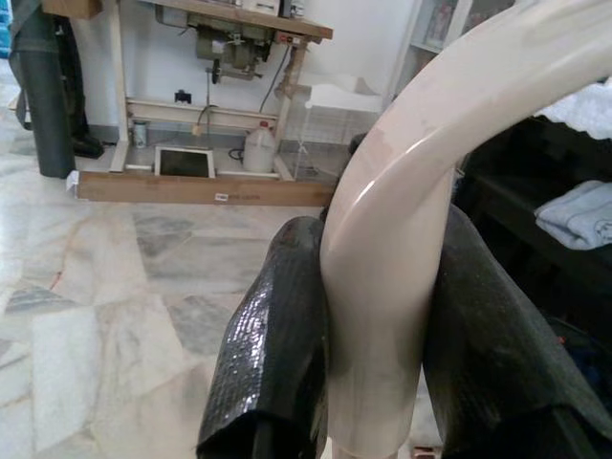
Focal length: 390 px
- What is the Euclidean distance between point <129, 250> and point <562, 240> (cm)? No need to be exact. Reply in plain English.
- The vector from point <129, 250> to point <562, 240> has a length of 118 cm.
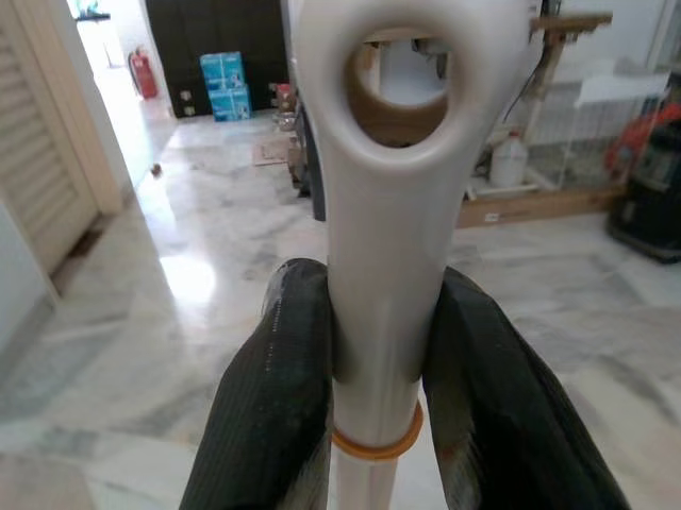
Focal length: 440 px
- What is the Euclidean distance between point <55, 486> and point <384, 304> (cm)? No need to be exact. Reply in plain English.
- The vector from point <55, 486> to point <384, 304> has a length of 108 cm.
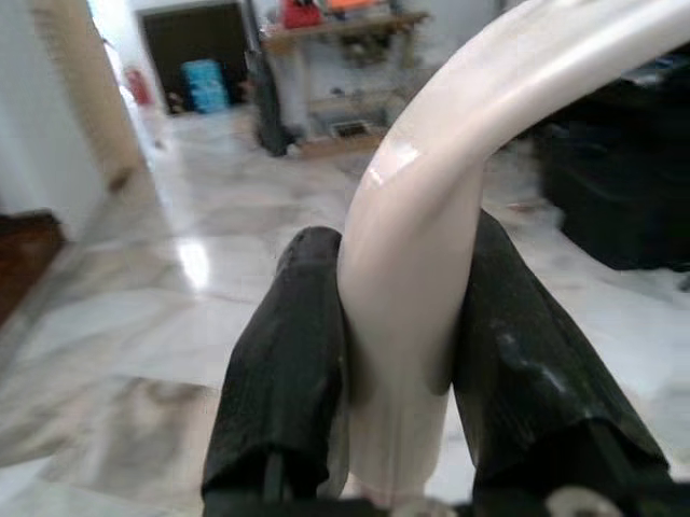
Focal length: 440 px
- What is the Euclidean distance between point <168, 443> and point <352, 288> (cm)? No need to be exact. Reply in plain English.
- The vector from point <168, 443> to point <352, 288> has a length of 106 cm.
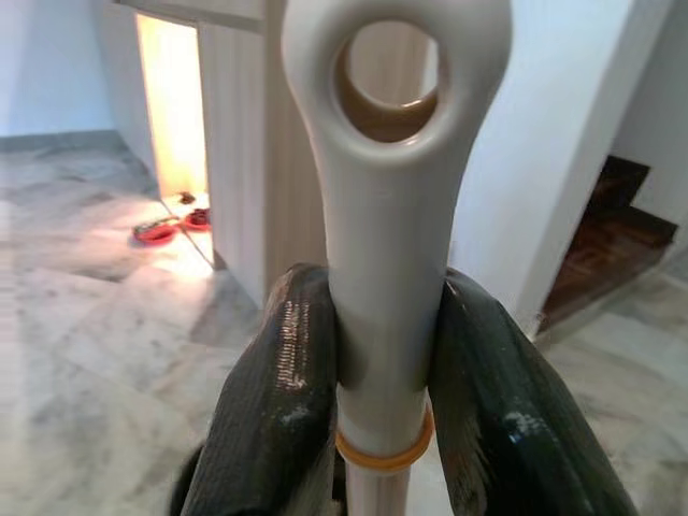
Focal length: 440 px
- What is the Euclidean distance between point <14, 405> and point <325, 171> (cm)? No need to be exact. Reply in plain English.
- The vector from point <14, 405> to point <325, 171> has a length of 120 cm.
